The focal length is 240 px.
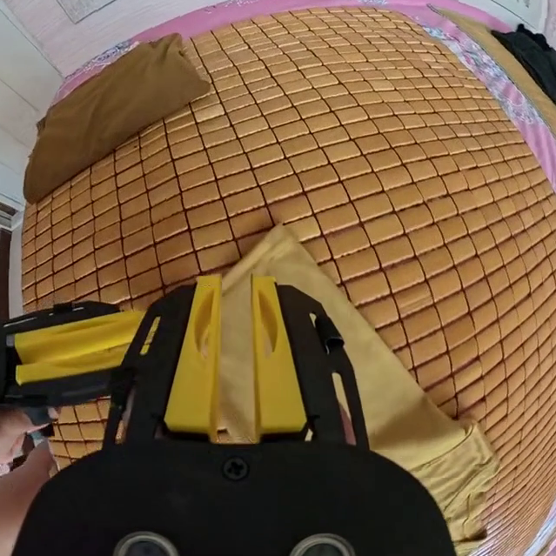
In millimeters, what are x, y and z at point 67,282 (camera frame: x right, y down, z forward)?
(-249, 6, 219)

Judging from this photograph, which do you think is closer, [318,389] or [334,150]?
[318,389]

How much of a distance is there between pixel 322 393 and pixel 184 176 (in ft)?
0.82

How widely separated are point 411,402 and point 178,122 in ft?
1.32

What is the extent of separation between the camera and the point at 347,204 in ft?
0.75

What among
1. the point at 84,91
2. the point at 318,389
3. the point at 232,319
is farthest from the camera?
the point at 84,91

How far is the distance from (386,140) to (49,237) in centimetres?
44.7

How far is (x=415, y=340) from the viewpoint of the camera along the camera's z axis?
0.674 feet

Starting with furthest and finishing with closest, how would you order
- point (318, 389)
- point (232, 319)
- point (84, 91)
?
point (84, 91) > point (232, 319) > point (318, 389)

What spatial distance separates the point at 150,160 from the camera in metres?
0.24

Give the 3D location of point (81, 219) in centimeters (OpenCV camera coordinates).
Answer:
(-24.2, -7.4, 23.3)

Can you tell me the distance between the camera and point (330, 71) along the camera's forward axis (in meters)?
0.27

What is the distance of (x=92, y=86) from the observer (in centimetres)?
25.2

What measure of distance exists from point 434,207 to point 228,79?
0.996 feet

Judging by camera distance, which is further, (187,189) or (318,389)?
(187,189)

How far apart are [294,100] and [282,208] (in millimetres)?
153

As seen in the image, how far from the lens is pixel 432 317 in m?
0.21

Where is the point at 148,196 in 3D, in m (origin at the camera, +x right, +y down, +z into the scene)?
(-0.143, -0.093, 0.237)

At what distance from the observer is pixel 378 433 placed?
0.630 ft

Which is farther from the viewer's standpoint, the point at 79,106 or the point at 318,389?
the point at 79,106

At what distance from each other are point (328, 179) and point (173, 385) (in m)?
0.23

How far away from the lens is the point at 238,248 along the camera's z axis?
223mm

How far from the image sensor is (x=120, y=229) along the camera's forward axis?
23.0 cm
